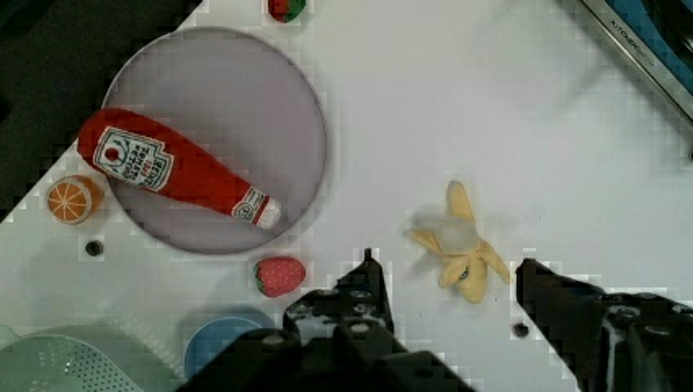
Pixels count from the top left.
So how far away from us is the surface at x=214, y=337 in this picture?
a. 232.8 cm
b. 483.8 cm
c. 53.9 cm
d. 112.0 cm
c
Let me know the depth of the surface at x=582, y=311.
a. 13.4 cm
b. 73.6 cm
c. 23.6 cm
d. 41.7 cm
a
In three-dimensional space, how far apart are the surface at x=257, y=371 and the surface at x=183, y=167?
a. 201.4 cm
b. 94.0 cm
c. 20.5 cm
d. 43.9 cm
d
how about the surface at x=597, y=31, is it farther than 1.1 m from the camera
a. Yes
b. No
b
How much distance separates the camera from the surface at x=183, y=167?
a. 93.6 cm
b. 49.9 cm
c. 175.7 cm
b
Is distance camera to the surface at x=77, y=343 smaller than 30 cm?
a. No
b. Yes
a
